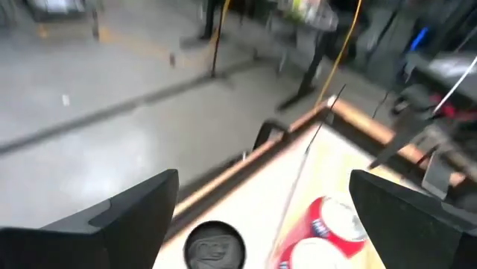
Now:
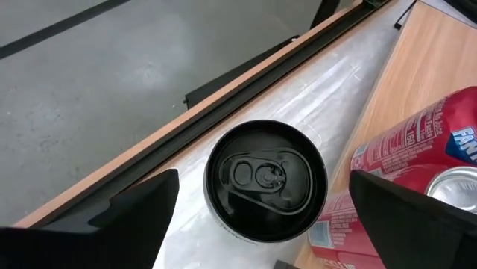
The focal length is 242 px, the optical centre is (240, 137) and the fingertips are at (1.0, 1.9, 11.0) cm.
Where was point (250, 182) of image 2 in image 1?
[206, 254]
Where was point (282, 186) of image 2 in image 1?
[224, 256]
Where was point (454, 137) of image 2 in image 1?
[313, 223]
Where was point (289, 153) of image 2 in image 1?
[228, 238]
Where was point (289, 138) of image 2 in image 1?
[228, 230]
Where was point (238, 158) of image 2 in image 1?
[201, 241]
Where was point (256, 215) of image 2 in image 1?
out of view
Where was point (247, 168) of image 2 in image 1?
[205, 247]
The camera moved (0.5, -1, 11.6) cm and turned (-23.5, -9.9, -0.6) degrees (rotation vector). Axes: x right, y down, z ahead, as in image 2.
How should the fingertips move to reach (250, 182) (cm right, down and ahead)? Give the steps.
Match in image 1: (206, 254)
Lens distortion: small
With the camera's turn undone = (206, 254) rotated by (23.5, 9.9, 0.6) degrees = (249, 146)
Parallax in y = 146 - 182 = -36 px
Pixels from centre = 146 - 137 = 9 px
Depth = (focal length · move down - pixels from centre · move ahead) / parallax = (242 · (-1) - 9 · 11.6) / (-36) = (-242 - 104.4) / (-36) = -346.4 / (-36) = 9.6 cm
Right of the camera = (x - centre x) · depth / focal length = (250 - 240) · 9.6 / 242 = 0.4 cm
Down from the camera = (y - centre y) · depth / focal length = (182 - 137) · 9.6 / 242 = 1.8 cm
From the fingertips = (right, down, depth) - fingertips = (0.4, 1.8, 9.6) - (1.0, 1.9, 11.0) = (-0.6, -0.1, -1.4) cm
Between the fingers? yes
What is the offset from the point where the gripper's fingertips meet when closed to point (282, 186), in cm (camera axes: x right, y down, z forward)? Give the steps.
Match in image 1: (224, 256)
Lens distortion: small
With the camera's turn undone = (224, 256) rotated by (23.5, 9.9, 0.6) degrees = (265, 148)
Parallax in y = 148 - 186 = -38 px
Pixels from centre = 148 - 137 = 11 px
Depth = (focal length · move down - pixels from centre · move ahead) / parallax = (242 · (-1) - 11 · 11.6) / (-38) = (-242 - 127.6) / (-38) = -369.6 / (-38) = 9.7 cm
Right of the camera = (x - centre x) · depth / focal length = (282 - 240) · 9.7 / 242 = 1.7 cm
Down from the camera = (y - centre y) · depth / focal length = (186 - 137) · 9.7 / 242 = 2.0 cm
From the fingertips = (right, down, depth) - fingertips = (1.7, 2.0, 9.7) - (1.0, 1.9, 11.0) = (0.7, 0.1, -1.3) cm
Between the fingers? yes
